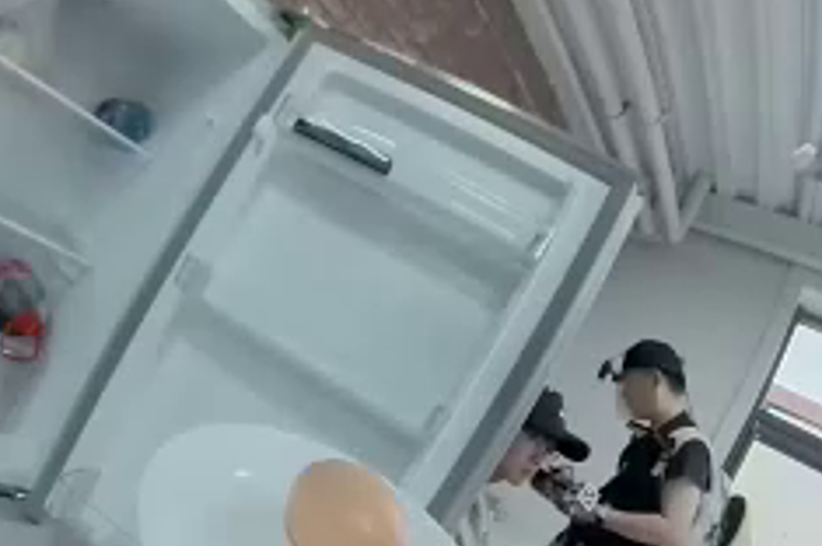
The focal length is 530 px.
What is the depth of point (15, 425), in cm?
80.7
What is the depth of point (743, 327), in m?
2.314
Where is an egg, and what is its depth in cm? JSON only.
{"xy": [344, 512], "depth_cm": 19.1}
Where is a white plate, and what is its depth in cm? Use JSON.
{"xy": [218, 481], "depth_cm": 20.1}
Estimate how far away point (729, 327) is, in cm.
234.7
